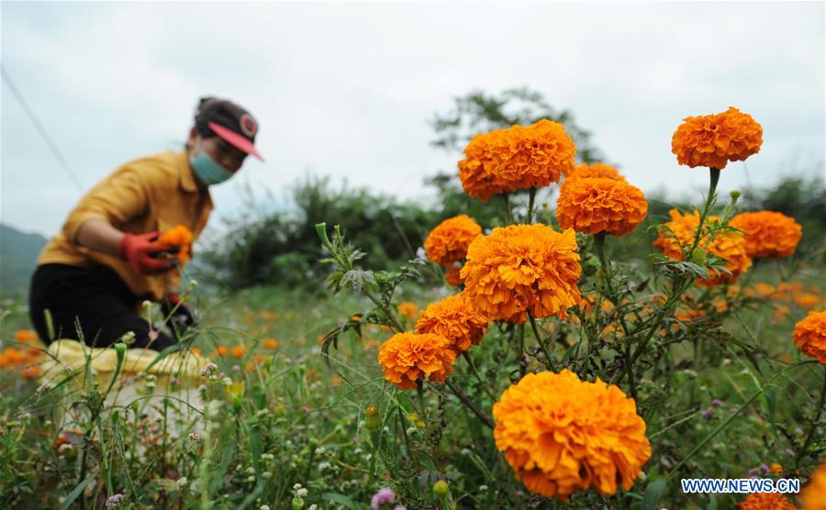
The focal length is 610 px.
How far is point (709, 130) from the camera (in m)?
1.020
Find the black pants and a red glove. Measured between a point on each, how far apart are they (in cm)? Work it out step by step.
Black pants: pixel (87, 306), depth ≈ 190.0 cm
Red glove: pixel (143, 253), depth ≈ 177.5 cm
Offset across the image ≈ 28.2 cm
Depth offset = 190.0 - 177.5 = 12.5 cm
Straight-line distance = √(offset across the image² + depth offset²) = √(28.2² + 12.5²) = 30.8 cm
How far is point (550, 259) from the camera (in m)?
0.883
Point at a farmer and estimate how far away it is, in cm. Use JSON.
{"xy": [130, 233], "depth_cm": 208.9}
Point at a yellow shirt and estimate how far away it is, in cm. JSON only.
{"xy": [135, 213], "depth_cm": 202.5}
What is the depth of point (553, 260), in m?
0.881
